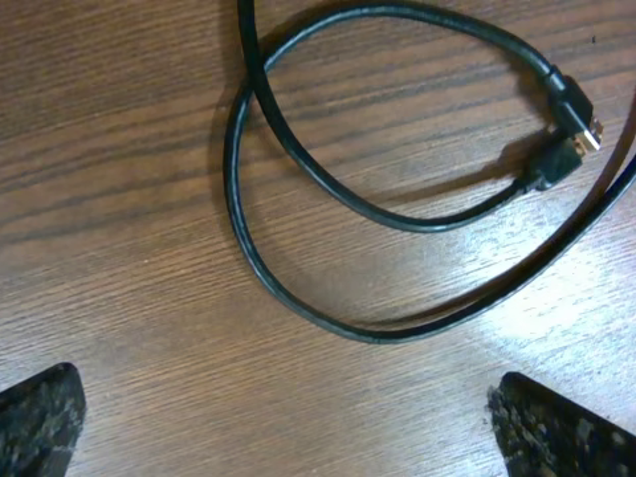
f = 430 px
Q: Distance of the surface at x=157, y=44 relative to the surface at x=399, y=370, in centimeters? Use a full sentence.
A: Taking depth into account, the surface at x=399, y=370 and the surface at x=157, y=44 are 17 centimeters apart.
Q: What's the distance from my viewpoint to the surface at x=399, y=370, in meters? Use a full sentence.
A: The surface at x=399, y=370 appears at a camera distance of 0.20 meters.
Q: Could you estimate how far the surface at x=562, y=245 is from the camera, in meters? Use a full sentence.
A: Seen from the camera, the surface at x=562, y=245 lies at a depth of 0.20 meters.
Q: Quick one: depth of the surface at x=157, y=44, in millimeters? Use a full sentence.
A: Measured from the camera, the surface at x=157, y=44 is 145 millimeters away.
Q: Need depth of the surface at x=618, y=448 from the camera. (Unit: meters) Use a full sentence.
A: The estimated depth of the surface at x=618, y=448 from the camera is 0.07 meters.
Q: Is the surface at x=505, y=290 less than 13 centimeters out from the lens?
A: Nope
